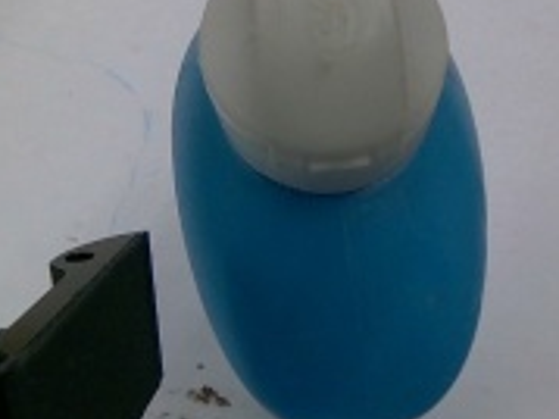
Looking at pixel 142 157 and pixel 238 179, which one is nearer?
pixel 238 179

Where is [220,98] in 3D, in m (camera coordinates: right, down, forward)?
(-0.007, -0.014, 0.089)

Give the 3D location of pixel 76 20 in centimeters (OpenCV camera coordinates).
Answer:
(-8.9, -8.4, 32.0)

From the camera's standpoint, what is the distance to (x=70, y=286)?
0.09 m

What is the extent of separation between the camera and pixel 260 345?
0.354ft

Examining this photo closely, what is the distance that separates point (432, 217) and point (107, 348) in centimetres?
5.0

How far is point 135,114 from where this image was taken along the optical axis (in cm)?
30.2

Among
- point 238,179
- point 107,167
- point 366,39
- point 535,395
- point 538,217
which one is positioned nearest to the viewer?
point 366,39

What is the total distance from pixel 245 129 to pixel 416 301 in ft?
0.12

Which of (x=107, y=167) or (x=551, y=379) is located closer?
(x=551, y=379)

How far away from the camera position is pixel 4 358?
7.2cm

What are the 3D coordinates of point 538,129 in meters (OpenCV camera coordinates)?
(0.113, -0.035, 0.287)

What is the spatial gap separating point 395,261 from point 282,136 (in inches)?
1.10

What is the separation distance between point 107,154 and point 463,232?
217 millimetres

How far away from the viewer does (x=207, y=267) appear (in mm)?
111

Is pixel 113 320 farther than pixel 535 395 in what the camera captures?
No

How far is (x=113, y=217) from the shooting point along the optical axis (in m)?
0.29

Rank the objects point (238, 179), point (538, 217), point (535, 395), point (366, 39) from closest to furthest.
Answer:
point (366, 39) → point (238, 179) → point (535, 395) → point (538, 217)

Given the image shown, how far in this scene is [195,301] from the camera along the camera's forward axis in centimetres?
27.3

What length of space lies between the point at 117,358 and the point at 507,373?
200 mm

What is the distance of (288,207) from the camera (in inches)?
3.91

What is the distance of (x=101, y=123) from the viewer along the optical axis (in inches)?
11.90

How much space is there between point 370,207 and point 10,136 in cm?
24.2
